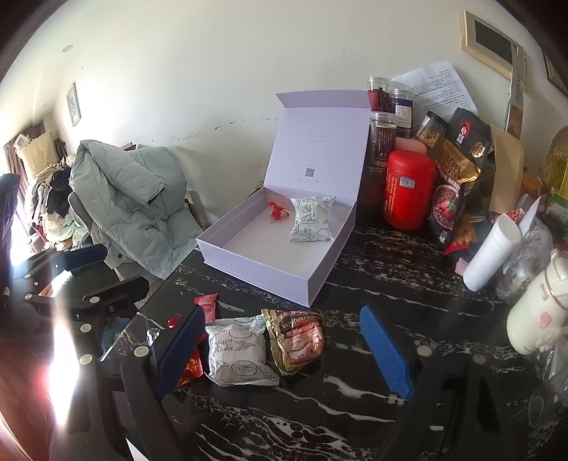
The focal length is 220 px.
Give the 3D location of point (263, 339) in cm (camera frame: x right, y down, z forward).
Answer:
(-2.3, 11.6, 25.1)

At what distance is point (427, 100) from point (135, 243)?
991 mm

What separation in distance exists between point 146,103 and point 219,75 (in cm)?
47.5

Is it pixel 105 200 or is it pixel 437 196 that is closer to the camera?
pixel 437 196

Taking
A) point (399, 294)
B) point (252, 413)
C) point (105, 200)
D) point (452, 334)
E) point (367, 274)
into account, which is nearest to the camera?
point (252, 413)

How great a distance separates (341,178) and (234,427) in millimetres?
458

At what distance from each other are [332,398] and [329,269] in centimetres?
20.1

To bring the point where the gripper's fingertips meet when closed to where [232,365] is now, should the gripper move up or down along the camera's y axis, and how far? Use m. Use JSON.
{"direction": "down", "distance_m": 0.096}

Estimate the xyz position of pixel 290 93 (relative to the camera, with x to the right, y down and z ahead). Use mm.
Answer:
(20, -360, 424)

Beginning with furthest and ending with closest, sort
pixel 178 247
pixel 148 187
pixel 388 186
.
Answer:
1. pixel 178 247
2. pixel 148 187
3. pixel 388 186

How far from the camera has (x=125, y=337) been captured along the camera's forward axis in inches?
11.06

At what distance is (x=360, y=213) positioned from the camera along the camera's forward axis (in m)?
0.48

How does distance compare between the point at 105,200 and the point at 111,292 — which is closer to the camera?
the point at 111,292

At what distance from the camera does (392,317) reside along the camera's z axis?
27.3 centimetres

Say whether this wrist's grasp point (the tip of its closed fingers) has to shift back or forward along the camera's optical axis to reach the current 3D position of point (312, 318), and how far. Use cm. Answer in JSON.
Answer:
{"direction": "forward", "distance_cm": 11.4}

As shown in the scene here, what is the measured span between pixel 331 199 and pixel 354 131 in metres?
0.17

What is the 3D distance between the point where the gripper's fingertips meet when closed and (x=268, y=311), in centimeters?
16.0

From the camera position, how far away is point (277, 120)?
604mm

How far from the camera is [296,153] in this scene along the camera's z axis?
1.545 feet

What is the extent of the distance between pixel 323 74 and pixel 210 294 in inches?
23.96

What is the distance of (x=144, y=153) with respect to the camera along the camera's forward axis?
771 mm

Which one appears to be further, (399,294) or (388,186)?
(388,186)

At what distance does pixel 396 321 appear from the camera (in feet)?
0.87

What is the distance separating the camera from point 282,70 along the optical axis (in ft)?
1.60

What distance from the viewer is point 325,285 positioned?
13.26 inches

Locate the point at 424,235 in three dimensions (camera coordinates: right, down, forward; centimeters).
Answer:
(30.7, -2.2, 39.7)

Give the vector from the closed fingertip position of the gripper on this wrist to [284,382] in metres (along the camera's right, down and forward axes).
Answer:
(0.002, 0.129, 0.096)
